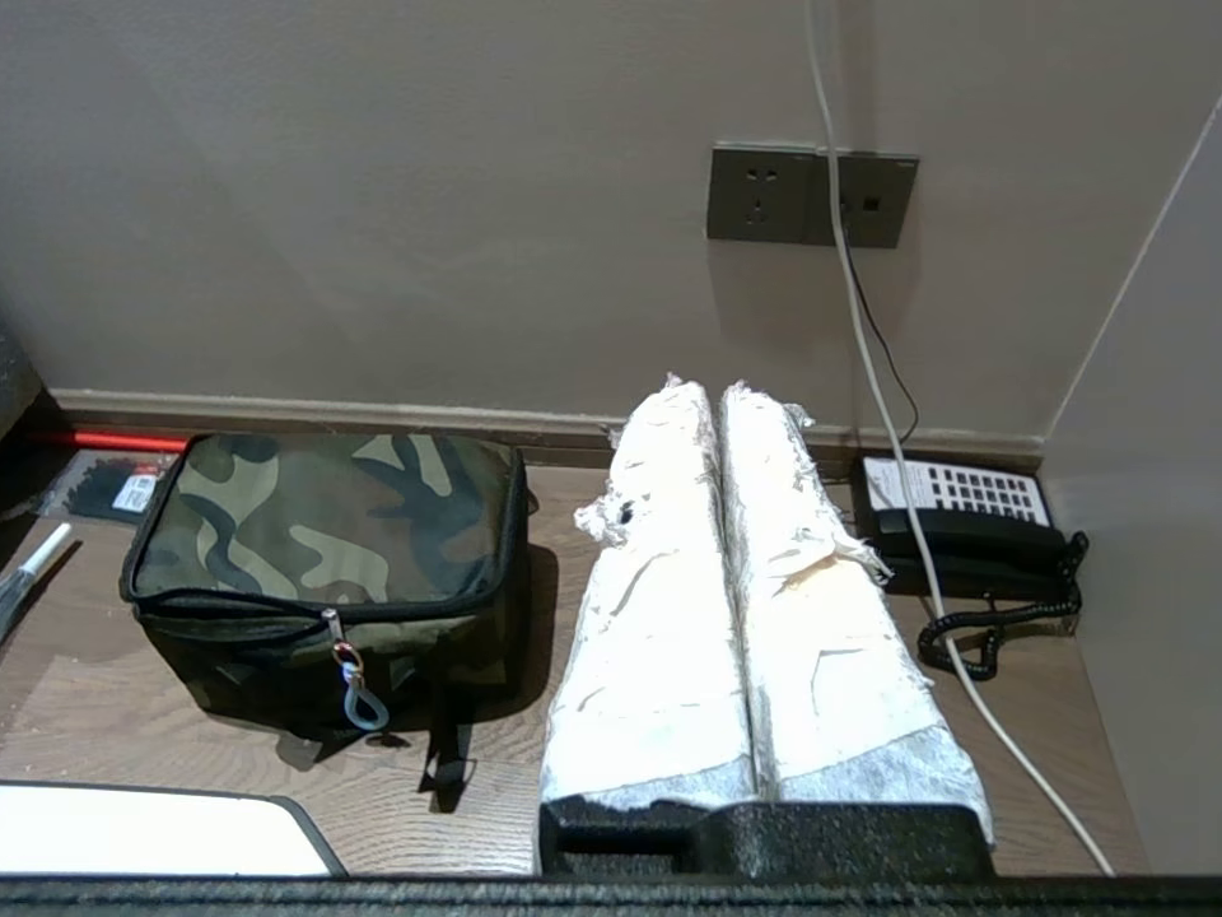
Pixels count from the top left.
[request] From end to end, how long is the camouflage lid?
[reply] 31.1 cm
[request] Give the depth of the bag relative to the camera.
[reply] 67.9 cm
